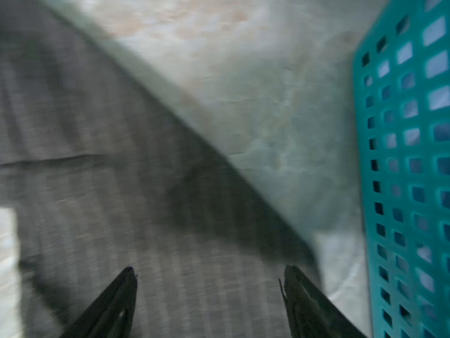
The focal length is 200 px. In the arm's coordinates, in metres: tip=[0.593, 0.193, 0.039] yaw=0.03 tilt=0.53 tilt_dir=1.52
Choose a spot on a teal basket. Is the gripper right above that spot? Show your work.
Teal basket: at (424, 53)
Spot straight below the gripper: (203, 255)
Offset right in the picture ≈ 0.083 m
Offset up in the picture ≈ 0.088 m
Picture right, in the arm's axes = (cos(yaw), sin(yaw)) = (cos(0.03), sin(0.03)) = (1.000, 0.030)
Picture up, in the arm's axes = (-sin(yaw), cos(yaw)) = (-0.030, 1.000)
Move = offset right · picture right + offset up · picture up = 0.083 · (1.000, 0.030) + 0.088 · (-0.030, 1.000) = (0.080, 0.090) m
Goal = tip + move = (0.593, 0.193) + (0.080, 0.090) = (0.673, 0.283) m
Distance to move = √(0.080² + 0.090²) = 0.120 m
Lined up (within 0.02 m)? 0.120 ≥ 0.02, so no
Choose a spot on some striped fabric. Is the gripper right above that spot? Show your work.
Striped fabric: at (38, 132)
Spot straight below the gripper: (203, 255)
Offset right in the picture ≈ -0.093 m
Offset up in the picture ≈ 0.069 m
Picture right, in the arm's axes = (cos(yaw), sin(yaw)) = (cos(0.03), sin(0.03)) = (1.000, 0.030)
Picture up, in the arm's axes = (-sin(yaw), cos(yaw)) = (-0.030, 1.000)
Move = offset right · picture right + offset up · picture up = -0.093 · (1.000, 0.030) + 0.069 · (-0.030, 1.000) = (-0.095, 0.066) m
Goal = tip + move = (0.593, 0.193) + (-0.095, 0.066) = (0.498, 0.259) m
Distance to move = √((-0.095)² + 0.066²) = 0.116 m
Lined up (within 0.02 m)? 0.116 ≥ 0.02, so no
